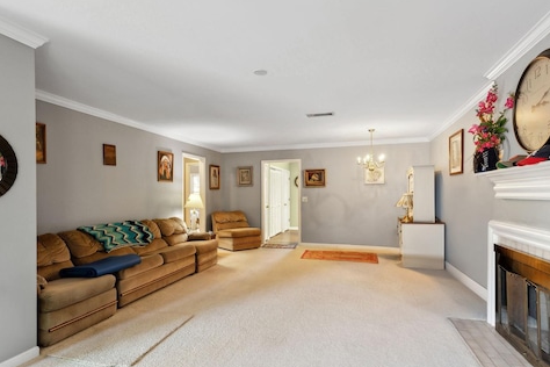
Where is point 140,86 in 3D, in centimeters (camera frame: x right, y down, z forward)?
(-149, -106, 347)

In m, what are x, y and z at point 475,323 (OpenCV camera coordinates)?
(1.91, 1.35, 3.04)

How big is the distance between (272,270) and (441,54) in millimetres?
3737

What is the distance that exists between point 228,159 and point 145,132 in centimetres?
298

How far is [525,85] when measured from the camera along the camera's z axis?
2.66 meters

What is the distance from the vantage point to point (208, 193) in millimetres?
7348

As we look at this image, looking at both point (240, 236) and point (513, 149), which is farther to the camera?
point (240, 236)

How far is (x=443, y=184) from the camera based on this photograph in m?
5.47

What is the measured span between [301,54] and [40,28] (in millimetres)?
2001

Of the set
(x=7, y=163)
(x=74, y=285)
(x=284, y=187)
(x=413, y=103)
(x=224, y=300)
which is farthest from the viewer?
(x=284, y=187)

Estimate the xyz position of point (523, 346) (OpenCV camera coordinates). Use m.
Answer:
(1.88, 1.25, 2.41)

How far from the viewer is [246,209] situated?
800 centimetres

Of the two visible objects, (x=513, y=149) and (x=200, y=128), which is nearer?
(x=513, y=149)

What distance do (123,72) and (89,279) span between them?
2.08 m

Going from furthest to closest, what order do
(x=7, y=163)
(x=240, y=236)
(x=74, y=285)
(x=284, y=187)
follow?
(x=284, y=187)
(x=240, y=236)
(x=74, y=285)
(x=7, y=163)

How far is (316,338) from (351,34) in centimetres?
249

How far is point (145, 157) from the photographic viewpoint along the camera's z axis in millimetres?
5283

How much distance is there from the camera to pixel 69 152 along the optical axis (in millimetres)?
3902

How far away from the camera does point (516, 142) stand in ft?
9.18

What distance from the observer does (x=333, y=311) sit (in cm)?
329

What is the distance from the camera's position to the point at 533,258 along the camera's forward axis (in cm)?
236

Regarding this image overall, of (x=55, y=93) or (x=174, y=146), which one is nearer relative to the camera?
(x=55, y=93)

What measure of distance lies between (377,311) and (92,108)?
4.40 m
